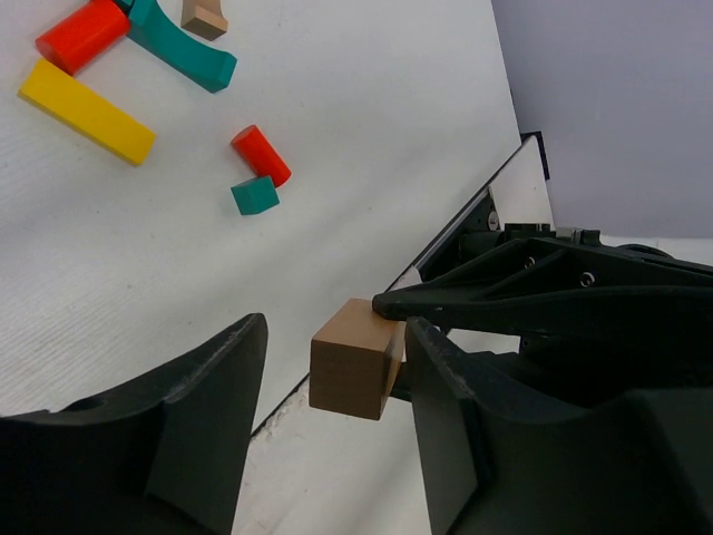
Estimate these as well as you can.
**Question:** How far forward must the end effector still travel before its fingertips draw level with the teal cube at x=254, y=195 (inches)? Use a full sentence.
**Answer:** The forward offset of the teal cube at x=254, y=195 from the gripper's fingertips along the approach axis is 7.3 in.

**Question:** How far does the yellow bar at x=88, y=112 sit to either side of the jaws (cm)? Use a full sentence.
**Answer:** The lateral offset of the yellow bar at x=88, y=112 from the gripper fingertips is 16.0 cm left.

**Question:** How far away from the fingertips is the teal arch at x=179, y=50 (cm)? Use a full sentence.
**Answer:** The teal arch at x=179, y=50 sits 26.3 cm from the gripper's fingertips.

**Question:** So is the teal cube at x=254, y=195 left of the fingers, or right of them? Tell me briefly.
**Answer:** The teal cube at x=254, y=195 lies to the gripper's left.

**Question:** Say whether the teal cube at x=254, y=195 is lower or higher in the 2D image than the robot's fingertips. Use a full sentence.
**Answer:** In the 2D image, the teal cube at x=254, y=195 appears higher than the robot's fingertips.

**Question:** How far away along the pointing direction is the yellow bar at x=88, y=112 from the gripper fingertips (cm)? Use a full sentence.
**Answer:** Along where the gripper points, the separation between its tips and the yellow bar at x=88, y=112 is 16.7 cm.

